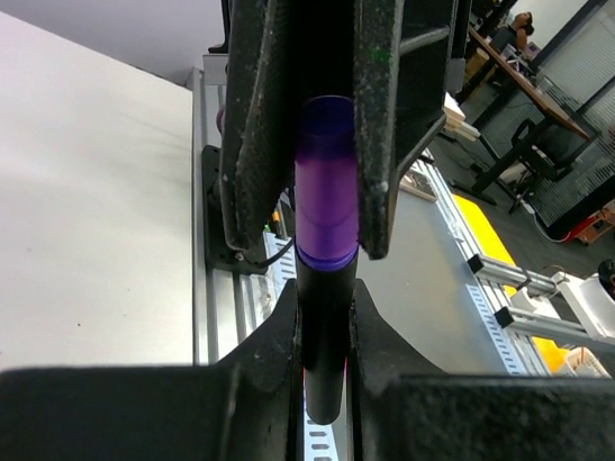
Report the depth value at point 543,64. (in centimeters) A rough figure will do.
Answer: ~431 cm.
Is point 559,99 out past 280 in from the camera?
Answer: Nope.
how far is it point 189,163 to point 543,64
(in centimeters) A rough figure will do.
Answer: ~480 cm.
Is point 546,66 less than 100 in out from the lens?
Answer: Nope.
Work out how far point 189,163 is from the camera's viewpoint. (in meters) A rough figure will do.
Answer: ~0.56 m.
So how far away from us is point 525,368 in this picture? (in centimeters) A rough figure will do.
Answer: ~66 cm.
